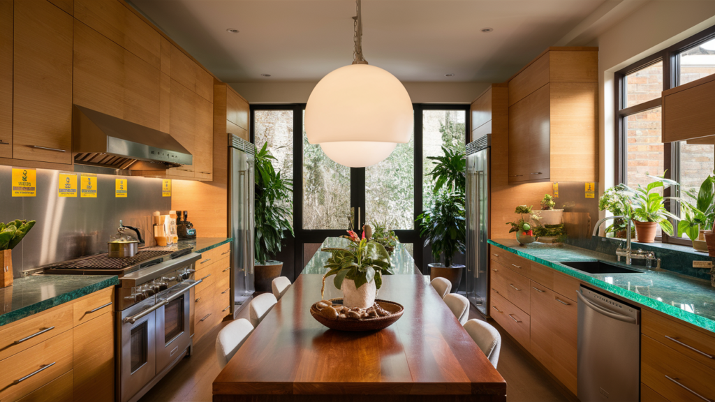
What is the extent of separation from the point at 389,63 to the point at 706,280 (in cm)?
370

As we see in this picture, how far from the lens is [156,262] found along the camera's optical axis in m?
2.89

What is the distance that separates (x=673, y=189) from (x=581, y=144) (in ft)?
2.93

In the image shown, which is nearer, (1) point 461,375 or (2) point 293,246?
(1) point 461,375

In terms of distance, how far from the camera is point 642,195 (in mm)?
3018

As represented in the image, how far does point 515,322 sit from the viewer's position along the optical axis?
3770 millimetres

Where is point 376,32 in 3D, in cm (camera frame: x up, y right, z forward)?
(165, 18, 400)

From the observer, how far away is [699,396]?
168 centimetres

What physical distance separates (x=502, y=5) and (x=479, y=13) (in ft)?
0.72

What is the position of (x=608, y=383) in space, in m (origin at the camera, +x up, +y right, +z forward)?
(-1.02, 1.40, 2.28)

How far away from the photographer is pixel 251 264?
203 inches

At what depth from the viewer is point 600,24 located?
3.50m

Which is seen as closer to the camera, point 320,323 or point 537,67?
point 320,323

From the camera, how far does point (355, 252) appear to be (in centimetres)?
184

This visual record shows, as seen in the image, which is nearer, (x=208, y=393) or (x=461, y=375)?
(x=461, y=375)

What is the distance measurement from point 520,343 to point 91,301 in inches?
130

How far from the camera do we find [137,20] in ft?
10.1

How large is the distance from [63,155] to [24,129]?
29cm

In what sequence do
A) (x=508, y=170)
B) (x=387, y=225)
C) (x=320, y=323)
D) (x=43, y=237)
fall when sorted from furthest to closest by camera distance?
(x=387, y=225), (x=508, y=170), (x=43, y=237), (x=320, y=323)

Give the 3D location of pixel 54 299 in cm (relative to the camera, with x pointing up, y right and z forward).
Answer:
(-46, -141, 190)

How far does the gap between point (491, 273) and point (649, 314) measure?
2599 mm

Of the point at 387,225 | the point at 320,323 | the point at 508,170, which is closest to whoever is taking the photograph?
the point at 320,323

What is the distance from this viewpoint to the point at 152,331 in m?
2.74
